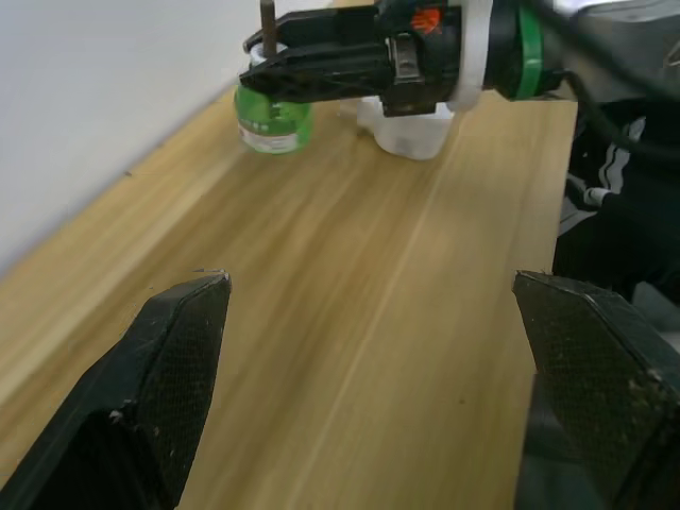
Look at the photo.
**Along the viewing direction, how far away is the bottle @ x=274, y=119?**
23.2 cm.

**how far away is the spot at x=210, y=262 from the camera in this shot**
25.7 cm.

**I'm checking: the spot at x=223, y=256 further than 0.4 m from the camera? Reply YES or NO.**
NO.

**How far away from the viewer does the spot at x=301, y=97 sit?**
20.1 cm.

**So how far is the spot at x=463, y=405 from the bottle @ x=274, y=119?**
18.7 cm.

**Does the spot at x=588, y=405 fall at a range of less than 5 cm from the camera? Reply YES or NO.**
NO.

